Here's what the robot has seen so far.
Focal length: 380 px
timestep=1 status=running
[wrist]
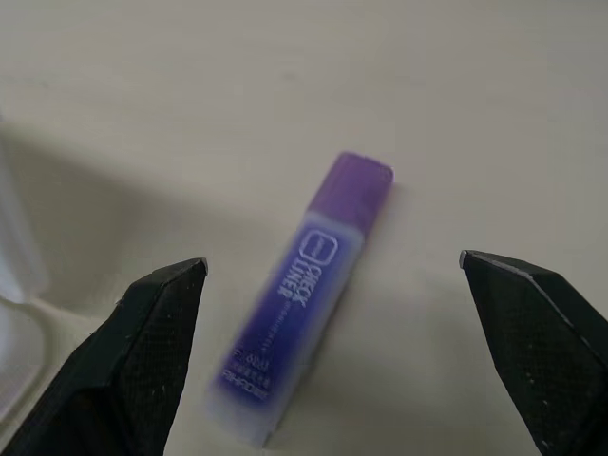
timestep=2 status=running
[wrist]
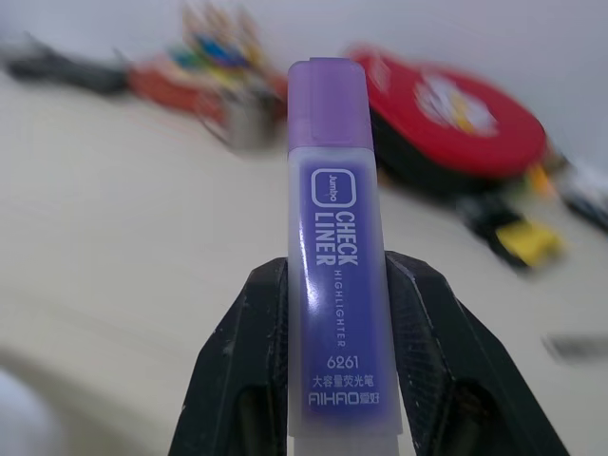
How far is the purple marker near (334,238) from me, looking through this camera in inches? 3.6 inches
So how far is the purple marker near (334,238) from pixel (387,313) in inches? 0.8 inches
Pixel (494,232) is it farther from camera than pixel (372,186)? Yes
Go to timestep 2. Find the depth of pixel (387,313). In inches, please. 3.5 inches
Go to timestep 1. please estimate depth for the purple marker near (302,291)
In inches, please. 4.8 inches
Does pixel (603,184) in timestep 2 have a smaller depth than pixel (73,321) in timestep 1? No
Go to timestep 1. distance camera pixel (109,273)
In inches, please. 5.8 inches
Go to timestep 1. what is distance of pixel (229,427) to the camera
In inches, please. 4.6 inches
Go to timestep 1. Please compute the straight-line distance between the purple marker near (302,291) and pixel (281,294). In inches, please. 0.3 inches
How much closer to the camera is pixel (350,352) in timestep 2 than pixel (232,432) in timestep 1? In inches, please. 1.4 inches
